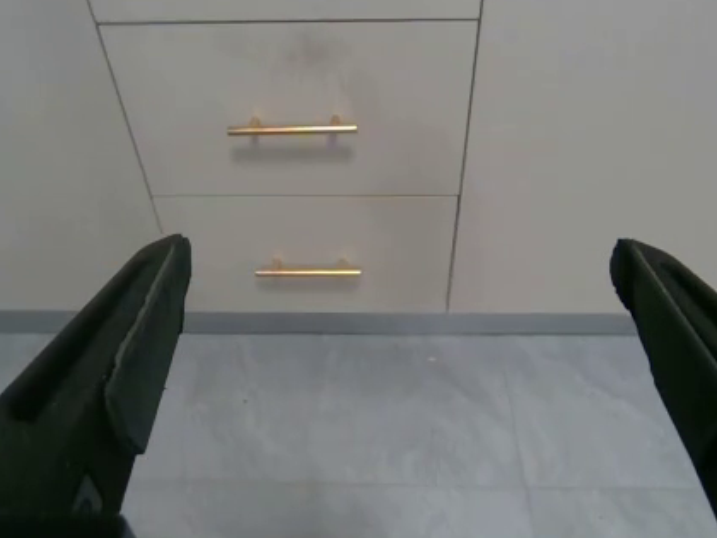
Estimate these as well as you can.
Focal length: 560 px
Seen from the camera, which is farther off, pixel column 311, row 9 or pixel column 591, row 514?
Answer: pixel column 591, row 514
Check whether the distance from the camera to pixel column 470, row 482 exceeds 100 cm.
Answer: No
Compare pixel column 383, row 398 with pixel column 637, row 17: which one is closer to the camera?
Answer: pixel column 637, row 17
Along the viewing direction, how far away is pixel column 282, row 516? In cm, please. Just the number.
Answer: 77.5
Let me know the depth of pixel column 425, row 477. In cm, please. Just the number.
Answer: 80.1
